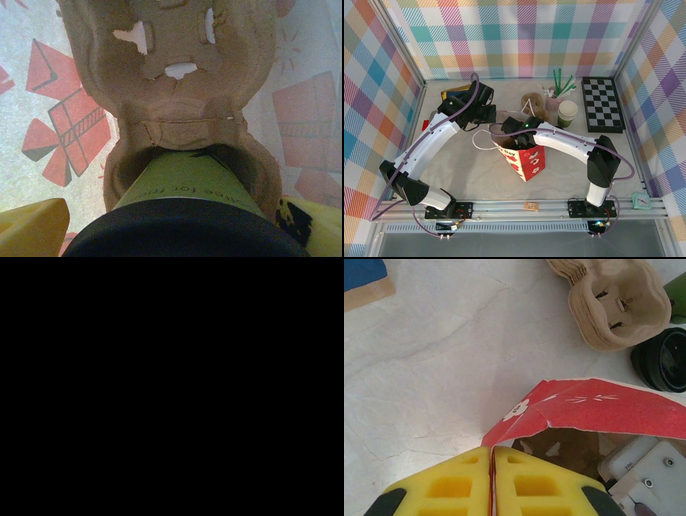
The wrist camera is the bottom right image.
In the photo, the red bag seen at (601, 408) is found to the right of the gripper.
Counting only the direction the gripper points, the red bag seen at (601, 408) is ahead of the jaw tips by 1.5cm.
